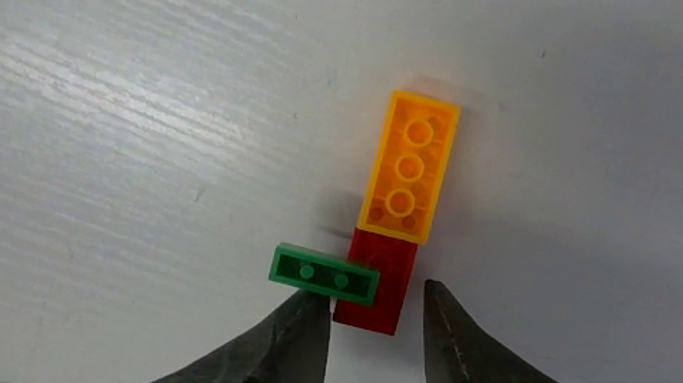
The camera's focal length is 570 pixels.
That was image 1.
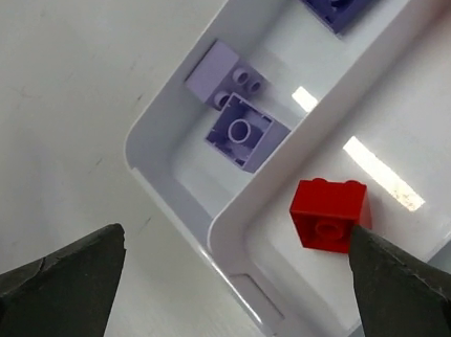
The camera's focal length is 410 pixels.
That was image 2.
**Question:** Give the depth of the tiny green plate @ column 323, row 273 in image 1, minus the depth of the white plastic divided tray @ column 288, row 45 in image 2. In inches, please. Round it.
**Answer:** -4

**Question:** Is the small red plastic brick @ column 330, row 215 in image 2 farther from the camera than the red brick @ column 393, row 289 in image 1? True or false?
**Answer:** True.

